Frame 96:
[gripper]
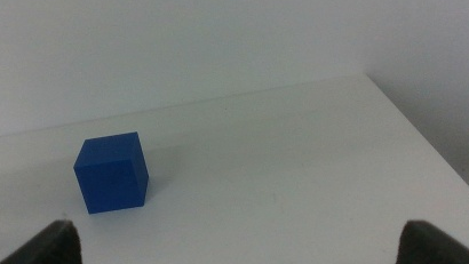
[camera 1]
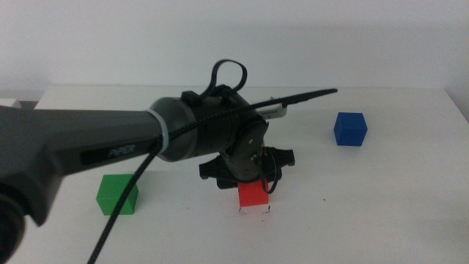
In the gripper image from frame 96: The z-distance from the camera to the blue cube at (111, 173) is 17.4 in.
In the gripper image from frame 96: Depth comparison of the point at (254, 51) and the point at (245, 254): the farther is the point at (254, 51).
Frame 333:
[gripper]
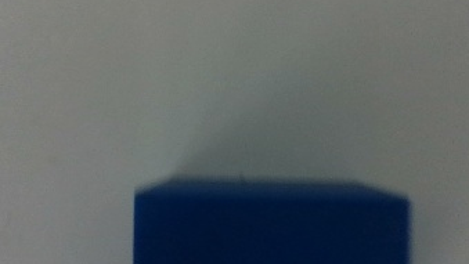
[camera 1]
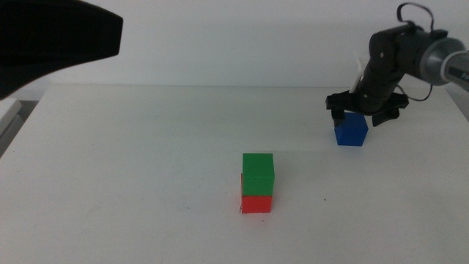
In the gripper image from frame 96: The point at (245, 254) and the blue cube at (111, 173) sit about 5.3 in from each other.
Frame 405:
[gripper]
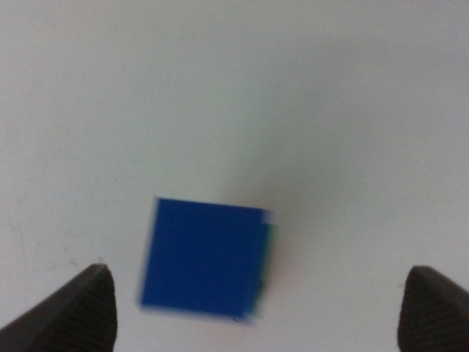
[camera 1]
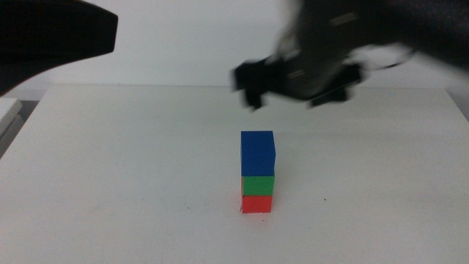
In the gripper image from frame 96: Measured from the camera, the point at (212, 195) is 18.5 in away.
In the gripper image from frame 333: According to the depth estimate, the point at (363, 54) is 6.6 in from the camera.
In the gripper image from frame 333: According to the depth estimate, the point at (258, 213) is 4.8 in from the camera.
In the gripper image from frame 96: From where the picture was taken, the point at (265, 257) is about 15.5 in away.
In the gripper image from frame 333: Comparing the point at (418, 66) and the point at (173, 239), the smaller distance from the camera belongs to the point at (173, 239).
